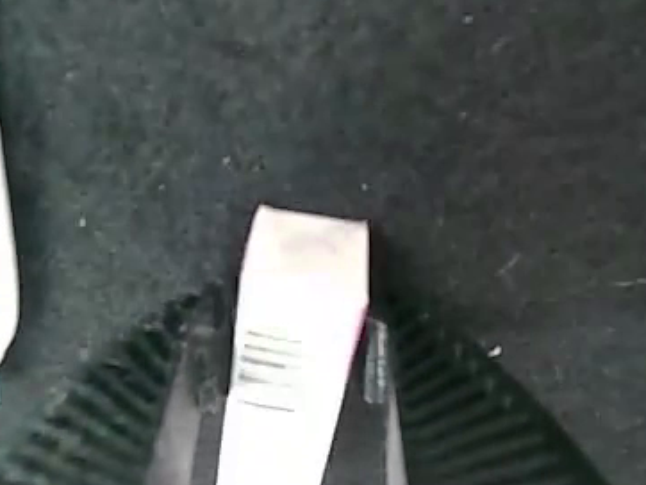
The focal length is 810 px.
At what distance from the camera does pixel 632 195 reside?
0.326 ft

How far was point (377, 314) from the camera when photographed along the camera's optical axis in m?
0.117

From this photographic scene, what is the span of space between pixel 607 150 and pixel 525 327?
0.099ft

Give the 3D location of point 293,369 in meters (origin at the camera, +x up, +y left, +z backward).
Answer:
(-0.019, 0.004, -0.119)

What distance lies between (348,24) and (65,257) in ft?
0.191

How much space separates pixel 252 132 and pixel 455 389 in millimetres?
41

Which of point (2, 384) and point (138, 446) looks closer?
point (138, 446)

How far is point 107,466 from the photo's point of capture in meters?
0.094

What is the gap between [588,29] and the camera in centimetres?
8.7

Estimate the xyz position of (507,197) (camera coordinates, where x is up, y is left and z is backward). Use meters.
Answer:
(0.006, -0.023, -0.102)

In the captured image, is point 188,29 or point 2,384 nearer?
point 188,29

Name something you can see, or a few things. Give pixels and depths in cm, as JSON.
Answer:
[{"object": "small white eraser", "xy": [286, 393], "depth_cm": 12.3}]

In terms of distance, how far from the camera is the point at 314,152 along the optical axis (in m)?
0.101

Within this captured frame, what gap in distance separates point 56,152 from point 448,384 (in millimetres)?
60

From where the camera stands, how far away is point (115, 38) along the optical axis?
0.095m

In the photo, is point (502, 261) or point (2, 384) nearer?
point (502, 261)

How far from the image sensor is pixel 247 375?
0.122 meters

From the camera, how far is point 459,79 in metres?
0.092
